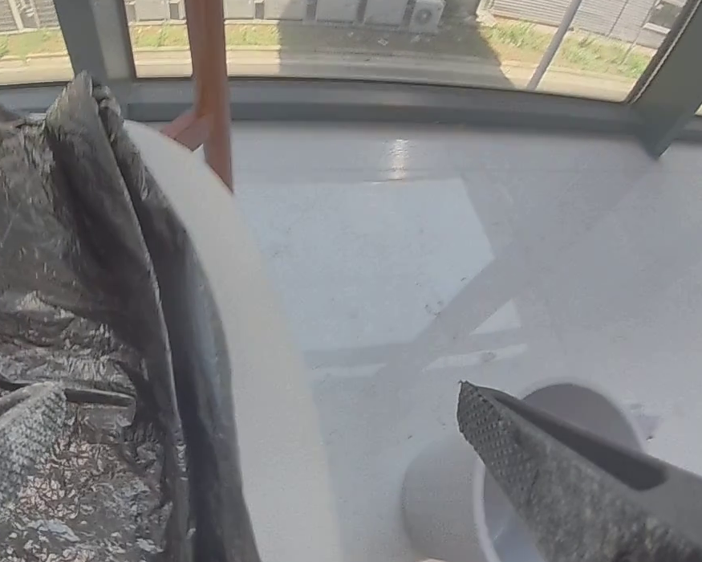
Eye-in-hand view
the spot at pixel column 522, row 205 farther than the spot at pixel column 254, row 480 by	72.6 cm
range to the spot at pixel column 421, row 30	79.2 cm
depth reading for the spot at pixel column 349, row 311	67.3 cm
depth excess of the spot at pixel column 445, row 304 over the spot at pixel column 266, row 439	56.0 cm
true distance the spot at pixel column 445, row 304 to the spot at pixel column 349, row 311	16.9 cm
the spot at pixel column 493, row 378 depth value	68.9 cm
